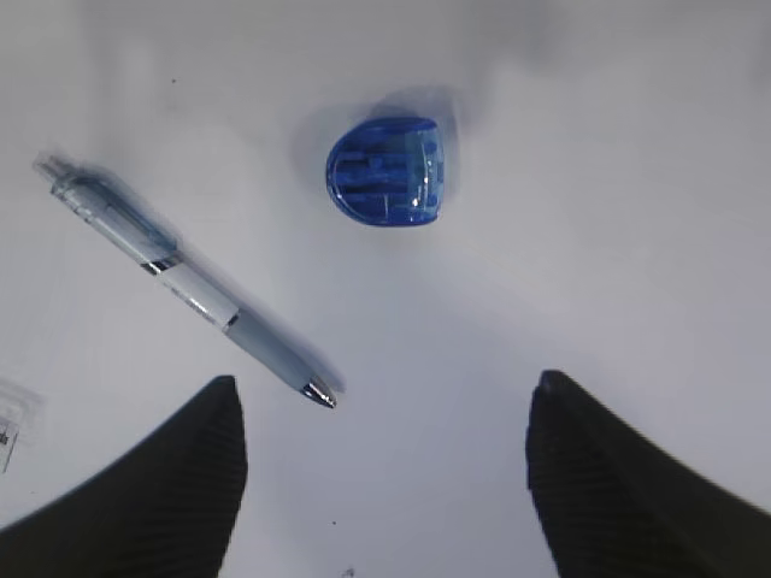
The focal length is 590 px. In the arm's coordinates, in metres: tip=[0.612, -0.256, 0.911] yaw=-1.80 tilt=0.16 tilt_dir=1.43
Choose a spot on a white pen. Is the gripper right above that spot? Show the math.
White pen: pixel (87, 192)
Going straight down, the gripper lands at: (420, 224)
Error right in the picture ~ -0.127 m
Error up in the picture ~ 0.002 m
Picture right, in the arm's axes = (cos(yaw), sin(yaw)) = (cos(-1.80), sin(-1.80)) = (-0.227, -0.974)
Picture up, in the arm's axes = (-sin(yaw), cos(yaw)) = (0.974, -0.227)
Move = error right * picture right + error up * picture up = -0.127 * (-0.227, -0.974) + 0.002 * (0.974, -0.227) = (0.031, 0.123) m
Target = tip + move = (0.612, -0.256) + (0.031, 0.123) = (0.643, -0.133) m
Length of the move = sqrt(0.031**2 + 0.123**2) = 0.127 m
Lined up (within 0.02 m)? 0.127 >= 0.02, so no
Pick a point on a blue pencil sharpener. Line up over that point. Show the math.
Blue pencil sharpener: pixel (387, 165)
Going straight down, the gripper lands at: (420, 224)
Error right in the picture ~ -0.012 m
Error up in the picture ~ 0.020 m
Picture right, in the arm's axes = (cos(yaw), sin(yaw)) = (cos(-1.80), sin(-1.80)) = (-0.227, -0.974)
Picture up, in the arm's axes = (-sin(yaw), cos(yaw)) = (0.974, -0.227)
Move = error right * picture right + error up * picture up = -0.012 * (-0.227, -0.974) + 0.020 * (0.974, -0.227) = (0.022, 0.007) m
Target = tip + move = (0.612, -0.256) + (0.022, 0.007) = (0.634, -0.249) m
Length of the move = sqrt(0.022**2 + 0.007**2) = 0.023 m
Lined up before moving (within 0.02 m)? 0.023 >= 0.02, so no
